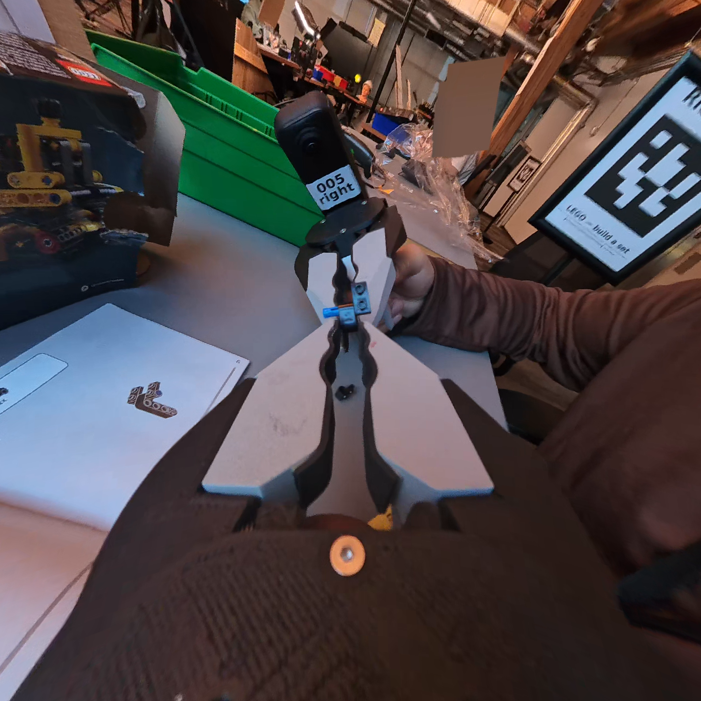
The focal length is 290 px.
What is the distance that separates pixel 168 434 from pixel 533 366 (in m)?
2.52

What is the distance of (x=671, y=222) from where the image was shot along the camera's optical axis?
57.5cm

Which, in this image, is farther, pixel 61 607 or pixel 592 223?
pixel 592 223

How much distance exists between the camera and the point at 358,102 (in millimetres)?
4461

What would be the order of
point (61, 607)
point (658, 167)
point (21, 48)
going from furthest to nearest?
point (658, 167) > point (21, 48) > point (61, 607)

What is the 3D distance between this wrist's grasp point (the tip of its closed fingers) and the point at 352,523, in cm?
11.5

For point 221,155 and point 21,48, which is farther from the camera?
point 221,155

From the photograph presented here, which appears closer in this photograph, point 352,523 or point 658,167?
point 352,523

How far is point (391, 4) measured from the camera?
467.3 cm

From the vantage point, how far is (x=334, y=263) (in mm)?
218

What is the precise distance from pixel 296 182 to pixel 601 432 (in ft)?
1.31

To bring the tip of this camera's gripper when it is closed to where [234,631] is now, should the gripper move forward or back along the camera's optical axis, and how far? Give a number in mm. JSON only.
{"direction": "back", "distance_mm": 110}

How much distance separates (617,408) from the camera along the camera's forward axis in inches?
10.72

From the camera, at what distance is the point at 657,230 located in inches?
23.18

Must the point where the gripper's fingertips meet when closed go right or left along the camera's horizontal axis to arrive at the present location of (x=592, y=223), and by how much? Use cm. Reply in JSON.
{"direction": "right", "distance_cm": 51.1}

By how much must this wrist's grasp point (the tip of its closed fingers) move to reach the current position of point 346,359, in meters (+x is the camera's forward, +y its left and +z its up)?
(0.117, 0.003, -0.023)

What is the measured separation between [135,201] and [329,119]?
0.15 meters

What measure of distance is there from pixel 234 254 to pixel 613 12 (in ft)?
20.84

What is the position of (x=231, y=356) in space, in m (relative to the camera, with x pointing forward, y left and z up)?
(0.215, 0.087, -0.004)

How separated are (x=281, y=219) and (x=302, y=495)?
1.169ft

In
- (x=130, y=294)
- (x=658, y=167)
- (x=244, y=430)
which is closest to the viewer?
(x=244, y=430)

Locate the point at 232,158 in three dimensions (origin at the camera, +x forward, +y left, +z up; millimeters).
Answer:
(319, 128, 208)

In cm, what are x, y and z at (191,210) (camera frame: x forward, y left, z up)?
(33.7, 18.2, 16.0)

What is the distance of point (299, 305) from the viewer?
0.971 ft

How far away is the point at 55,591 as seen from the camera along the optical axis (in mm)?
103

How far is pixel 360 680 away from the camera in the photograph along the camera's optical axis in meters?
0.04

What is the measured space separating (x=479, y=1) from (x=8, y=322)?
7.25m
